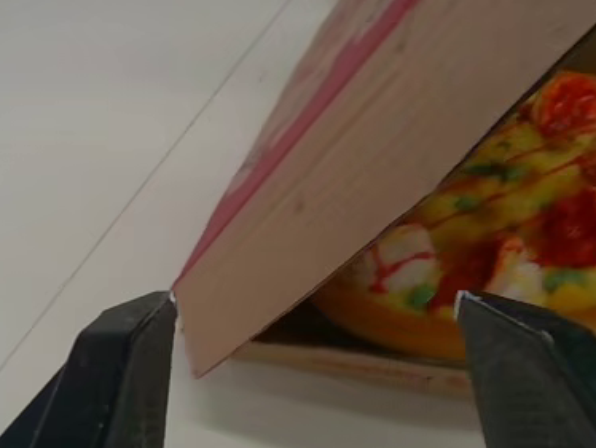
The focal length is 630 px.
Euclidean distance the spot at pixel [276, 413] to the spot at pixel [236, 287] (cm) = 5
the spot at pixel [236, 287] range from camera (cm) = 20
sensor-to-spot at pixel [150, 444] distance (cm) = 8
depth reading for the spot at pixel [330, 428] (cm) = 21
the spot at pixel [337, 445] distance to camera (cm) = 20
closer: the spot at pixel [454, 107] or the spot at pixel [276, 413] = spot at pixel [454, 107]
